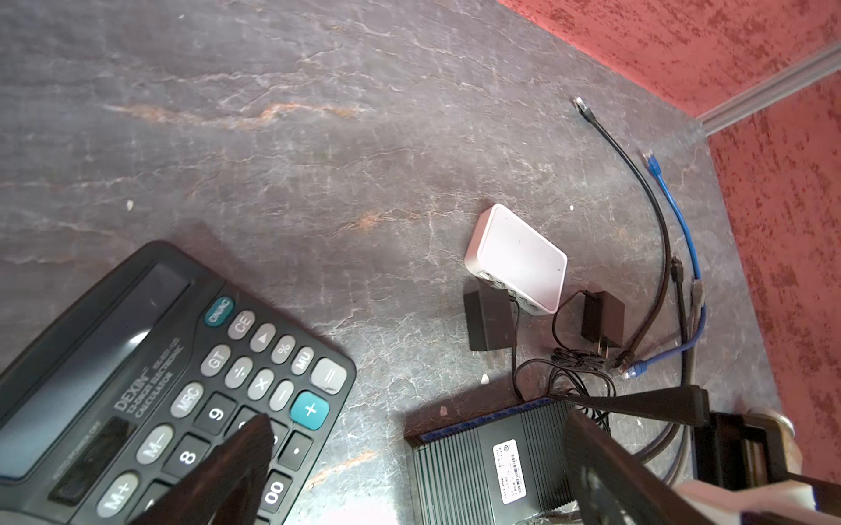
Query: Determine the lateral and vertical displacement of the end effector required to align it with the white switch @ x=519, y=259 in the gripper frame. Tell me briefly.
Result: Go 10.3 centimetres to the right and 4.1 centimetres down.
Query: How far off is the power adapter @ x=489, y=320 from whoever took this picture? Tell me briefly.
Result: It's about 25.3 centimetres away.
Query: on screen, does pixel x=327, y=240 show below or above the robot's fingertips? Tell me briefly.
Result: In the image, pixel x=327, y=240 is above the robot's fingertips.
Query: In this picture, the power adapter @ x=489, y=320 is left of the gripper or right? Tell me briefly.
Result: Right, that's it.
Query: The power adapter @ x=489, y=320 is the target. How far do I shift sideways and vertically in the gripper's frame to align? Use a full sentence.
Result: It's 6.4 centimetres to the right and 6.8 centimetres down in the gripper's frame.
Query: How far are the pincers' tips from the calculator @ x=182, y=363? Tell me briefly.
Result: The fingertips are 14.2 centimetres from the calculator @ x=182, y=363.
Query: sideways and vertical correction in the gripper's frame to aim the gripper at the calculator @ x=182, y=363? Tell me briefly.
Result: You'd move 12.5 centimetres to the left and 3.1 centimetres down.
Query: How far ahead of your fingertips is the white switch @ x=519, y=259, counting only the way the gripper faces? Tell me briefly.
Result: The white switch @ x=519, y=259: 19.6 centimetres.
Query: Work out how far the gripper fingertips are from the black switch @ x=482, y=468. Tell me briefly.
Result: roughly 15.8 centimetres
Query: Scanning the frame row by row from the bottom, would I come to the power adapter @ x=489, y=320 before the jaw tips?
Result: No.
